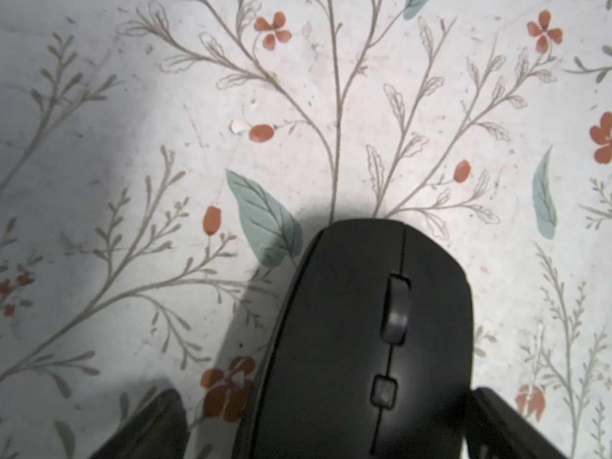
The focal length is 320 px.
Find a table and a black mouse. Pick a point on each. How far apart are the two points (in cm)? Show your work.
Table: at (60, 133), depth ~ 9.5 cm
Black mouse: at (361, 332), depth ~ 8.3 cm
Gap across the image ~ 10.2 cm
Depth gap = 9.5 - 8.3 = 1.2 cm
Straight-line distance = sqrt(gap across the image**2 + depth gap**2) = sqrt(10.2**2 + 1.2**2) = 10.3 cm
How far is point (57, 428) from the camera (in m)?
0.09
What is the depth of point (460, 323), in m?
0.09
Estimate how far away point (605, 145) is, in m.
0.12
